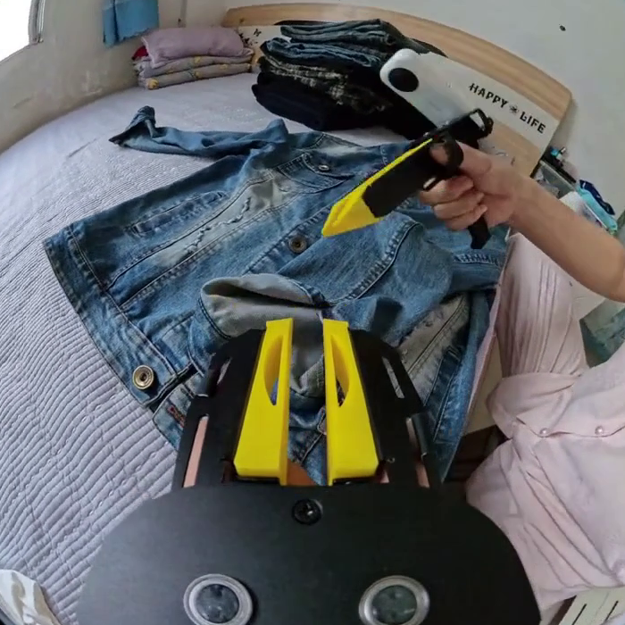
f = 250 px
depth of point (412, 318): 27 cm
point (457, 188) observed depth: 18 cm
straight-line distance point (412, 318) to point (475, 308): 12 cm
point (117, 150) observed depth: 48 cm
